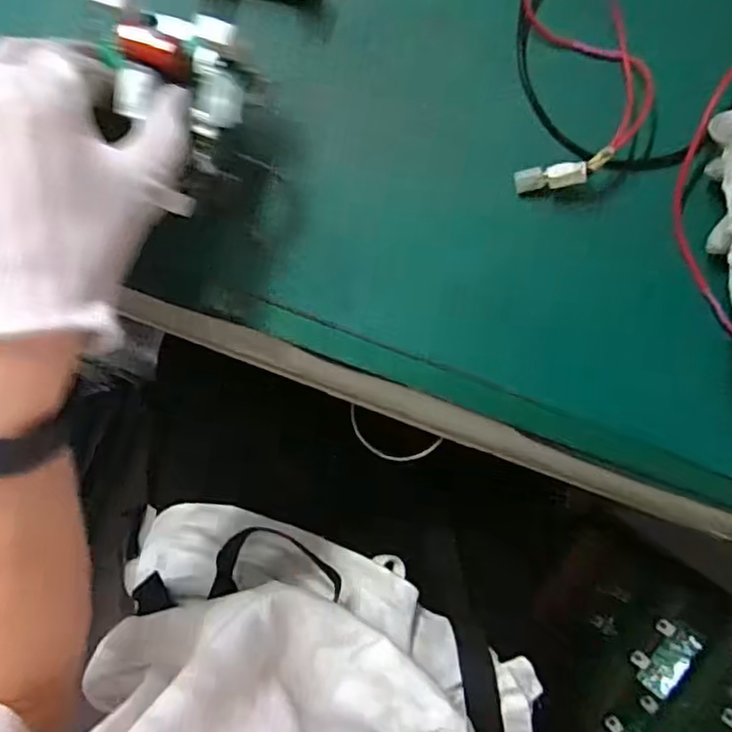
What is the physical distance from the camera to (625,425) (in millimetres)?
368

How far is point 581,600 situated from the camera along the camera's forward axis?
917mm

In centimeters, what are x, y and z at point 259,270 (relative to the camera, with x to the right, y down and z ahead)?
(-6.0, -5.2, 33.7)

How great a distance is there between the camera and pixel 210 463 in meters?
0.612

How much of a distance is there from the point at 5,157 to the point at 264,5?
19.0 cm

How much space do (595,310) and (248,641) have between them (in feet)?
0.853

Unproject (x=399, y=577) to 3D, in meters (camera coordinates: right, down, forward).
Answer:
(0.019, 0.155, 0.494)

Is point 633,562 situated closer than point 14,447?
No

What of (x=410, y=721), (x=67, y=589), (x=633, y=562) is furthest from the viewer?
(x=633, y=562)

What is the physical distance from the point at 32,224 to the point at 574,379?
281 mm

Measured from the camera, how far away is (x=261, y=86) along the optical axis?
0.297 meters

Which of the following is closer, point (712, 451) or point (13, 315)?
point (13, 315)

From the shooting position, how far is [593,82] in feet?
1.112

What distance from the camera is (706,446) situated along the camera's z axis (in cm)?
36.0

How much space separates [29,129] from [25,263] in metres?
0.047

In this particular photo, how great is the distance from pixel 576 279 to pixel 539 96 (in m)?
0.096

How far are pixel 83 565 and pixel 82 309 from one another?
0.166 metres

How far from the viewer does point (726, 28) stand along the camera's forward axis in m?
0.347

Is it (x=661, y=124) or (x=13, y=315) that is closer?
(x=13, y=315)

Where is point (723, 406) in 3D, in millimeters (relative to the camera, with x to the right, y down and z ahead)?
(173, 19, 355)

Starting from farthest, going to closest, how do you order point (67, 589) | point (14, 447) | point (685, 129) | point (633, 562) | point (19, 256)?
point (633, 562), point (685, 129), point (67, 589), point (14, 447), point (19, 256)

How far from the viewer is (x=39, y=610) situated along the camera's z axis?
30.2 centimetres

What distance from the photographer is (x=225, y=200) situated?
1.060 ft
